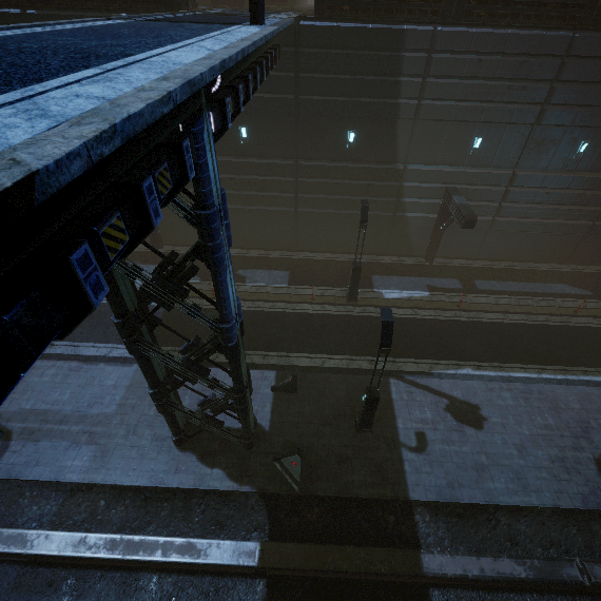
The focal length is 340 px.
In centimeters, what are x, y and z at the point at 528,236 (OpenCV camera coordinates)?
(1441, -403, 2091)

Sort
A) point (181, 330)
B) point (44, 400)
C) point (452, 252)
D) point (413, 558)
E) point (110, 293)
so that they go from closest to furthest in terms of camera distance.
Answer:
1. point (110, 293)
2. point (413, 558)
3. point (44, 400)
4. point (181, 330)
5. point (452, 252)

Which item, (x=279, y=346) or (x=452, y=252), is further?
(x=452, y=252)

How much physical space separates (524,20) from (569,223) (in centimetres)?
1138

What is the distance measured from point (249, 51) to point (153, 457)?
12855 mm

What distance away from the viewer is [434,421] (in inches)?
536

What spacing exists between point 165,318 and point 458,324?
15.4 meters

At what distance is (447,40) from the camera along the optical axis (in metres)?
14.5

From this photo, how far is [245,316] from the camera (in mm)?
17880

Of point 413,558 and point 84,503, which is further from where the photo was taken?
point 84,503

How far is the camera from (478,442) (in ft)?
42.6

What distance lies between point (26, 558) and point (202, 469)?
18.9 feet

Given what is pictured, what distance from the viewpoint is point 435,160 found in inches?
716

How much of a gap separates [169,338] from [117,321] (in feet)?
28.7

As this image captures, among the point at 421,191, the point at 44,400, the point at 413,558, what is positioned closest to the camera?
the point at 413,558

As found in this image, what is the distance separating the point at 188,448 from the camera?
12725mm

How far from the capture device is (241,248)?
2269cm

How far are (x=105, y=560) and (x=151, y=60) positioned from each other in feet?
43.9

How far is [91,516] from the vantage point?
38.8 feet

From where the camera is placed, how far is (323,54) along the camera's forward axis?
49.8 ft

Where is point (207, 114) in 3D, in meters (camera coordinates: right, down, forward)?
(-1.57, -3.13, 5.68)

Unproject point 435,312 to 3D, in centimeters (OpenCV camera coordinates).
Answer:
(744, 66, 1835)

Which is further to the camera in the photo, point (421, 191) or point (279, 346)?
point (421, 191)
